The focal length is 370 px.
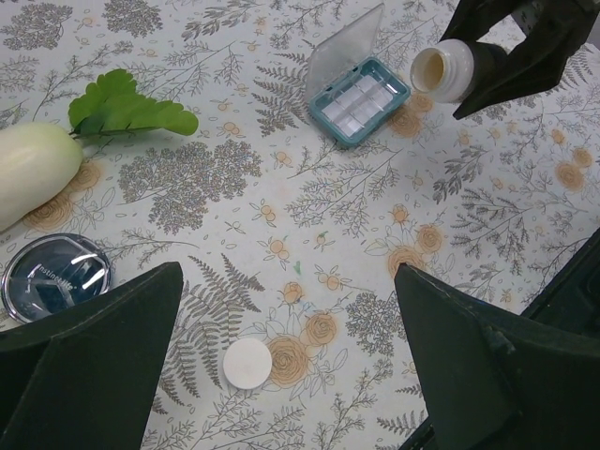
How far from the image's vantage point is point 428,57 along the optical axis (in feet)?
0.963

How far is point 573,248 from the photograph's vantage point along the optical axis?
404 millimetres

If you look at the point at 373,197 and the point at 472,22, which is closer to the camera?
the point at 472,22

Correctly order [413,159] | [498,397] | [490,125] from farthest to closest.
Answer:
[490,125] → [413,159] → [498,397]

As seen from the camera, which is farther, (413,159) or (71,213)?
(413,159)

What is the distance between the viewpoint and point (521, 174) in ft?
1.395

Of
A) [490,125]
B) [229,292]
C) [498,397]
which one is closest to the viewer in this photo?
[498,397]

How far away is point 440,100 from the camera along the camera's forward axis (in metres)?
0.313

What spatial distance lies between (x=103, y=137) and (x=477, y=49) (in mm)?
335

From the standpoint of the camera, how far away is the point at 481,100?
1.017ft

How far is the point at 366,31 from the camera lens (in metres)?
0.372

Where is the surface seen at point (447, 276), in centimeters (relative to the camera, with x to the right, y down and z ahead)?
(15.3, 4.7, 36.2)

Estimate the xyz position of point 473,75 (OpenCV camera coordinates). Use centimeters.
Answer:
(14.7, -12.4, 29.6)

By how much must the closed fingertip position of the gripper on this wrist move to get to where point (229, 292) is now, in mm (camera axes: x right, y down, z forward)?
(-53, 36, 165)

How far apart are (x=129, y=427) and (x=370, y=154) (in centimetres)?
34.4

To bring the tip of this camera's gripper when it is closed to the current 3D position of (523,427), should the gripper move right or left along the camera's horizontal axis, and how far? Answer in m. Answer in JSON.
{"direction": "right", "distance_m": 0.046}

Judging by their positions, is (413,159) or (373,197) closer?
(373,197)

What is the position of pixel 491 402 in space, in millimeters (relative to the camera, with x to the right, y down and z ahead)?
(44, 38, 80)

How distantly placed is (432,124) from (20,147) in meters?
0.400

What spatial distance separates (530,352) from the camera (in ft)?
0.220

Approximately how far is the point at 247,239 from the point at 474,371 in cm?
26.2

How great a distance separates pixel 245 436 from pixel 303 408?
0.050 meters

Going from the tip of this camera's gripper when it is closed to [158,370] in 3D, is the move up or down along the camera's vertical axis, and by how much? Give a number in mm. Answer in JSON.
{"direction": "down", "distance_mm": 31}

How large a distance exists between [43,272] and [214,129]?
0.633 ft

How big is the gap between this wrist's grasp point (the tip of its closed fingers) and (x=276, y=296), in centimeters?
17.7

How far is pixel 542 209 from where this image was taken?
414 millimetres

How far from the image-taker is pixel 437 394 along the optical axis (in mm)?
109
